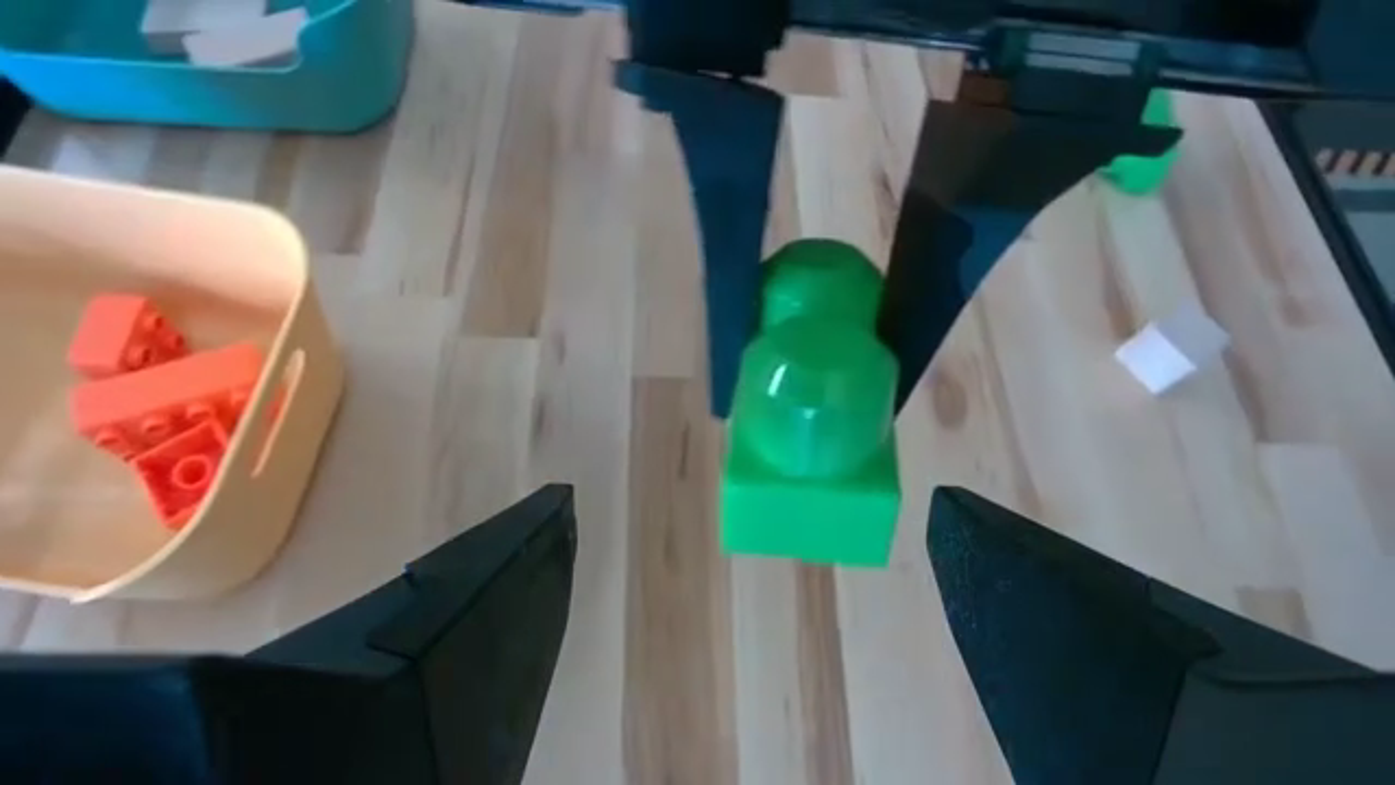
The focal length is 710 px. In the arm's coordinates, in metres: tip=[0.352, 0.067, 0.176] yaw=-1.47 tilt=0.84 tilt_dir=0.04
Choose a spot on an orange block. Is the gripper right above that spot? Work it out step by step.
Orange block: at (134, 411)
Spot straight below the gripper: (747, 567)
Offset right in the picture ~ -0.221 m
Offset up in the picture ~ 0.088 m
Picture right, in the arm's axes = (cos(yaw), sin(yaw)) = (cos(-1.47), sin(-1.47)) = (0.101, -0.995)
Picture up, in the arm's axes = (-sin(yaw), cos(yaw)) = (0.995, 0.101)
Move = offset right * picture right + offset up * picture up = -0.221 * (0.101, -0.995) + 0.088 * (0.995, 0.101) = (0.065, 0.229) m
Target = tip + move = (0.352, 0.067) + (0.065, 0.229) = (0.417, 0.296) m
Length of the move = sqrt(0.065**2 + 0.229**2) = 0.238 m
Lined up (within 0.02 m)? 0.238 >= 0.02, so no
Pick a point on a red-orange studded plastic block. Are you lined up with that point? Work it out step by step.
Red-orange studded plastic block: at (177, 467)
Spot straight below the gripper: (747, 567)
Offset right in the picture ~ -0.205 m
Offset up in the picture ~ 0.069 m
Picture right, in the arm's axes = (cos(yaw), sin(yaw)) = (cos(-1.47), sin(-1.47)) = (0.101, -0.995)
Picture up, in the arm's axes = (-sin(yaw), cos(yaw)) = (0.995, 0.101)
Move = offset right * picture right + offset up * picture up = -0.205 * (0.101, -0.995) + 0.069 * (0.995, 0.101) = (0.048, 0.211) m
Target = tip + move = (0.352, 0.067) + (0.048, 0.211) = (0.400, 0.278) m
Length of the move = sqrt(0.048**2 + 0.211**2) = 0.216 m
Lined up (within 0.02 m)? 0.216 >= 0.02, so no
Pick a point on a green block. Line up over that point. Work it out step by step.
Green block: at (1136, 173)
Spot straight below the gripper: (747, 567)
Offset right in the picture ~ 0.252 m
Offset up in the picture ~ 0.271 m
Picture right, in the arm's axes = (cos(yaw), sin(yaw)) = (cos(-1.47), sin(-1.47)) = (0.101, -0.995)
Picture up, in the arm's axes = (-sin(yaw), cos(yaw)) = (0.995, 0.101)
Move = offset right * picture right + offset up * picture up = 0.252 * (0.101, -0.995) + 0.271 * (0.995, 0.101) = (0.295, -0.223) m
Target = tip + move = (0.352, 0.067) + (0.295, -0.223) = (0.647, -0.156) m
Length of the move = sqrt(0.295**2 + (-0.223)**2) = 0.370 m
Lined up already (within 0.02 m)? 0.370 >= 0.02, so no
